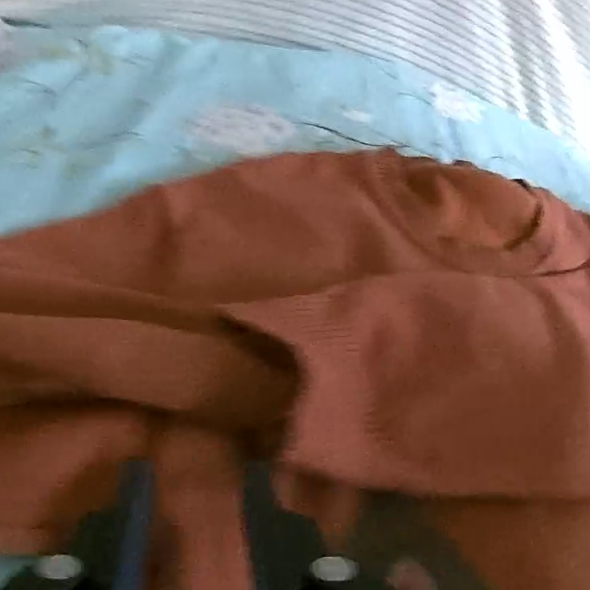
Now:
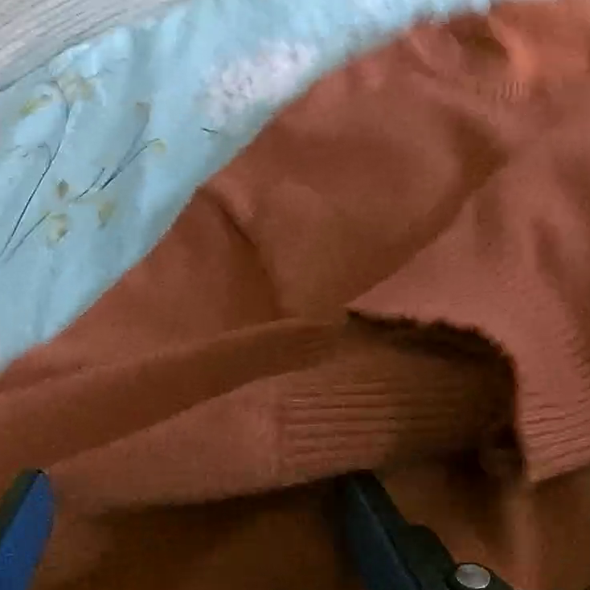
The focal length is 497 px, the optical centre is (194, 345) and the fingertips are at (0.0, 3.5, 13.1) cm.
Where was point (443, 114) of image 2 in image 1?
[359, 221]
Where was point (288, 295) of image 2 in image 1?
[179, 284]
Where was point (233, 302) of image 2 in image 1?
[137, 272]
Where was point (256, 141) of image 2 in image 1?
[213, 174]
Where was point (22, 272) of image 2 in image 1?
out of view
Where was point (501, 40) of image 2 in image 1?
[440, 193]
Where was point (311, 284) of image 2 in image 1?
[199, 284]
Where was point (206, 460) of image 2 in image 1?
[70, 356]
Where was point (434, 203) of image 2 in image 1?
[315, 274]
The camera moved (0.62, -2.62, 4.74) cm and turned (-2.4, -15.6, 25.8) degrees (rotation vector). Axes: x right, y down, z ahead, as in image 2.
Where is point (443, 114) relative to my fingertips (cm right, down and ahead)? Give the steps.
Same point in image 1: (359, 221)
Lens distortion: too large to triangulate
Depth: about 17.5 cm
Right of the camera: about 10.5 cm
Down from the camera: about -9.8 cm
From the fingertips = (right, down, depth) - fingertips = (10.5, -9.8, 17.5) - (0.0, 3.5, 13.1) = (10.5, -13.3, 4.4) cm
Between the fingers? no
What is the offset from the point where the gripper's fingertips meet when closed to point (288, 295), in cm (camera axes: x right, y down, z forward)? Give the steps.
Same point in image 1: (179, 284)
Lens distortion: small
Without the rotation = (179, 284) rotated by (2.4, 15.6, -25.8) degrees = (281, 244)
Shift in y = 244 - 295 = -51 px
Pixels from centre = 244 - 345 = -101 px
Depth = (focal length * move down - pixels from centre * move ahead) / shift = (497 * (-2.62) - (-101) * 4.74) / (-51) = (-1302.14 - (-478.74)) / (-51) = -823.4 / (-51) = 16.1 cm
Right of the camera = (x - centre x) * depth / focal length = (288 - 194) * 16.1 / 497 = 3.0 cm
Down from the camera = (y - centre y) * depth / focal length = (295 - 345) * 16.1 / 497 = -1.6 cm
From the fingertips = (right, down, depth) - fingertips = (3.0, -1.6, 16.1) - (0.0, 3.5, 13.1) = (3.0, -5.1, 3.0) cm
Between the fingers? no
